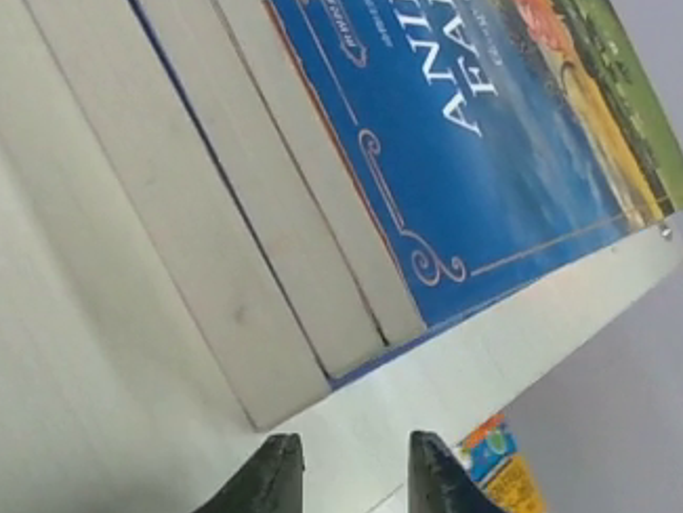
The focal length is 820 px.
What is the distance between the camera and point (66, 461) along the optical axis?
0.14m

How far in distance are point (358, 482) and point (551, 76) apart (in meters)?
0.13

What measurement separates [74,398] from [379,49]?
0.09 metres

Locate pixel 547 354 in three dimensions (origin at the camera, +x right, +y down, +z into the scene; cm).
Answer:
(7.2, 3.4, 28.3)

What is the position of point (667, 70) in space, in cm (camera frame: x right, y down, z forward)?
(29.4, -16.6, 75.6)

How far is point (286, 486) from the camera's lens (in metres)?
0.12

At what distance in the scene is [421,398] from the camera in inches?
8.72

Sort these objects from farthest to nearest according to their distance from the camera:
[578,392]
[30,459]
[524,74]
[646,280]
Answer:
[578,392] > [646,280] > [524,74] > [30,459]

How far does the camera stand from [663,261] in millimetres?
407

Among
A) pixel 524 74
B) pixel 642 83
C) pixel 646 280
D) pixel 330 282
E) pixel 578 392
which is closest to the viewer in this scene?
pixel 330 282

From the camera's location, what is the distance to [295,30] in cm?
15.8

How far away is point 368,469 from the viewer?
0.636 ft

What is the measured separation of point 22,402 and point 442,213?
0.287 feet

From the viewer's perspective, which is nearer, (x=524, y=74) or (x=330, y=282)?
(x=330, y=282)

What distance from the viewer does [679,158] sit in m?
0.31

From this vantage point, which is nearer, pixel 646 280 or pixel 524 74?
pixel 524 74

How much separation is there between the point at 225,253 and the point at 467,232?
1.97 inches

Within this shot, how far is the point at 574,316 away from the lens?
0.31 m

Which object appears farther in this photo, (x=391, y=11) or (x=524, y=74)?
(x=524, y=74)

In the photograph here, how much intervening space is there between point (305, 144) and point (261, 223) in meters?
0.02

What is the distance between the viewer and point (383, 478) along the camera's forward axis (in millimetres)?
196

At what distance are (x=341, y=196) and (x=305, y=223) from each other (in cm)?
1.0

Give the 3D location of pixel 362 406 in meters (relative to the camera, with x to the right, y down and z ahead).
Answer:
(0.005, 0.038, 0.203)
